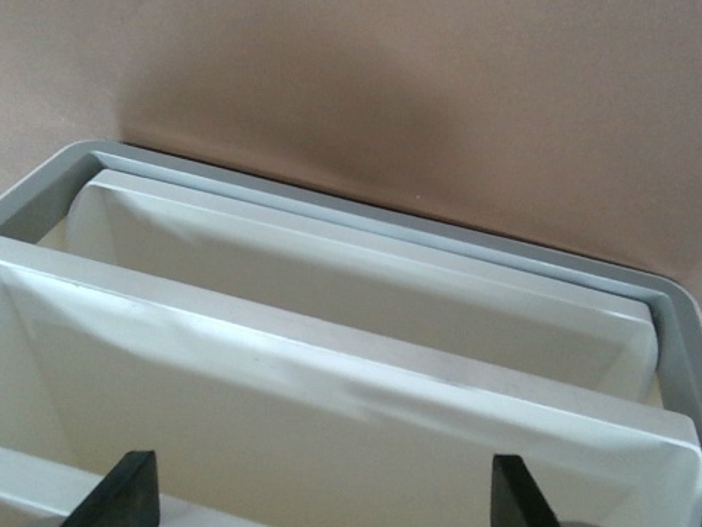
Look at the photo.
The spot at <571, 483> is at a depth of 7.6 inches.
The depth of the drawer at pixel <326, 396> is 7.7 inches.
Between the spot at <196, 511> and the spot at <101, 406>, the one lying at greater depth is the spot at <101, 406>.
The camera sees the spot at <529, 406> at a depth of 6.9 inches.
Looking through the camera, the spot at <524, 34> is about 7.6 inches away.
